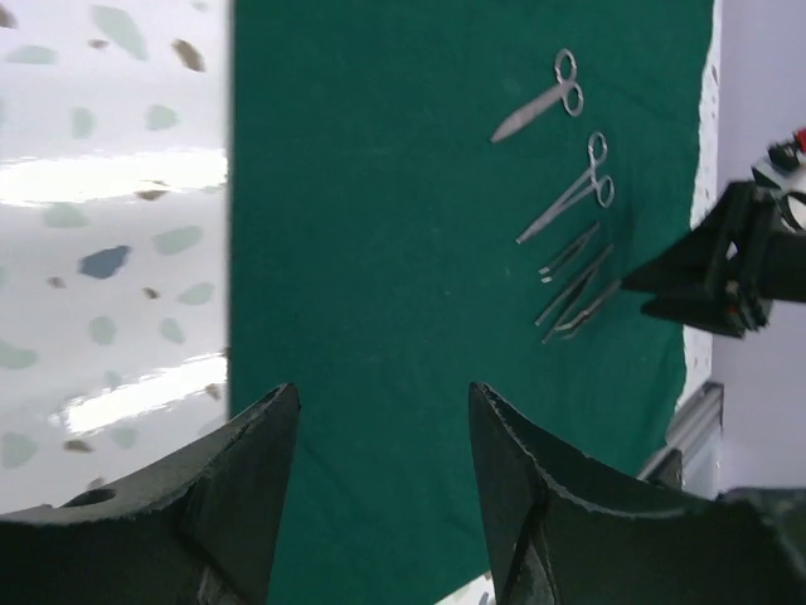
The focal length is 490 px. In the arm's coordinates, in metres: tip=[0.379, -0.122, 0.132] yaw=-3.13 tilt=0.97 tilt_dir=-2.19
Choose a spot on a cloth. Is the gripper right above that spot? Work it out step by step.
Cloth: at (387, 290)
Going straight down, the gripper lands at: (231, 335)
Offset right in the image ≈ 0.097 m
Offset up in the image ≈ 0.017 m
Image right, in the arm's axes = (cos(yaw), sin(yaw)) = (cos(-3.13), sin(-3.13)) = (-1.000, -0.012)
Image up, in the arm's axes = (-sin(yaw), cos(yaw)) = (0.012, -1.000)
Move = offset right × image right + offset up × image up = 0.097 × (-1.000, -0.012) + 0.017 × (0.012, -1.000) = (-0.097, -0.018) m
Target = tip + move = (0.379, -0.122) + (-0.097, -0.018) = (0.282, -0.140) m
Length of the move = √((-0.097)² + (-0.018)²) = 0.099 m
Lined up (within 0.02 m)? 0.099 ≥ 0.02, so no
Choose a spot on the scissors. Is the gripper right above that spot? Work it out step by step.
Scissors: at (561, 91)
Going straight down, the gripper lands at: (231, 335)
Offset right in the image ≈ 0.280 m
Offset up in the image ≈ 0.173 m
Image right, in the arm's axes = (cos(yaw), sin(yaw)) = (cos(-3.13), sin(-3.13)) = (-1.000, -0.012)
Image up, in the arm's axes = (-sin(yaw), cos(yaw)) = (0.012, -1.000)
Move = offset right × image right + offset up × image up = 0.280 × (-1.000, -0.012) + 0.173 × (0.012, -1.000) = (-0.278, -0.176) m
Target = tip + move = (0.379, -0.122) + (-0.278, -0.176) = (0.101, -0.298) m
Length of the move = √((-0.278)² + (-0.176)²) = 0.329 m
Lined up (within 0.02 m)? 0.329 ≥ 0.02, so no
